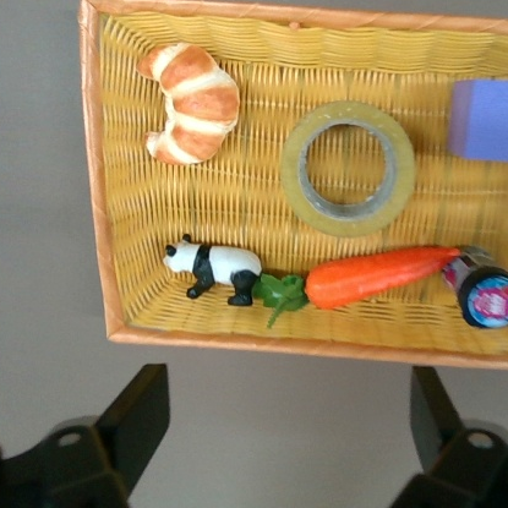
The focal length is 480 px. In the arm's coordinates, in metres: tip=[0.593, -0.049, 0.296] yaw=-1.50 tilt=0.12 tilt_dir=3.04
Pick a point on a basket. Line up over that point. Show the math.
Basket: at (294, 58)
Spot straight below the gripper: (313, 223)
Gap right in the picture ~ -0.013 m
Gap up in the picture ~ 0.147 m
Picture right, in the arm's axes = (cos(yaw), sin(yaw)) = (cos(-1.50), sin(-1.50)) = (0.071, -0.997)
Picture up, in the arm's axes = (-sin(yaw), cos(yaw)) = (0.997, 0.071)
Move = gap right * picture right + gap up * picture up = -0.013 * (0.071, -0.997) + 0.147 * (0.997, 0.071) = (0.146, 0.023) m
Goal = tip + move = (0.593, -0.049) + (0.146, 0.023) = (0.739, -0.026) m
Length of the move = sqrt(0.146**2 + 0.023**2) = 0.148 m
Already lined up (within 0.02 m)? 0.148 >= 0.02, so no
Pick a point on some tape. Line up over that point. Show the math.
Tape: at (359, 219)
Spot straight below the gripper: (313, 223)
Gap right in the picture ~ 0.039 m
Gap up in the picture ~ 0.013 m
Picture right, in the arm's axes = (cos(yaw), sin(yaw)) = (cos(-1.50), sin(-1.50)) = (0.071, -0.997)
Picture up, in the arm's axes = (-sin(yaw), cos(yaw)) = (0.997, 0.071)
Move = gap right * picture right + gap up * picture up = 0.039 * (0.071, -0.997) + 0.013 * (0.997, 0.071) = (0.016, -0.038) m
Goal = tip + move = (0.593, -0.049) + (0.016, -0.038) = (0.609, -0.087) m
Length of the move = sqrt(0.016**2 + (-0.038)**2) = 0.041 m
Already lined up (within 0.02 m)? 0.041 >= 0.02, so no
